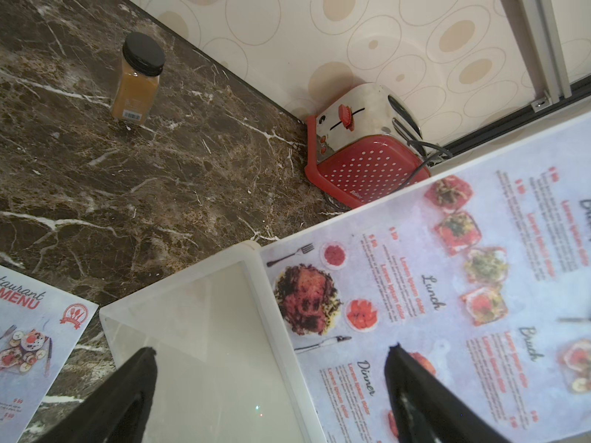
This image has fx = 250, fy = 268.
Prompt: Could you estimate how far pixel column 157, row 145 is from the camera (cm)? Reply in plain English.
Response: Looks like 34.9 cm.

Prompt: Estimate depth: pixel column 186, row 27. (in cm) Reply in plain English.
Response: About 46.0 cm.

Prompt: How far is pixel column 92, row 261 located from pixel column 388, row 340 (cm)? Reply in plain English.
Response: They're about 30.0 cm apart.

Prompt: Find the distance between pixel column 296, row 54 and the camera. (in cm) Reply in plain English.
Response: I'd say 53.5 cm.

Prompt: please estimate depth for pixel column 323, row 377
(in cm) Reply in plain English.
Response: Estimated at 15.8 cm.

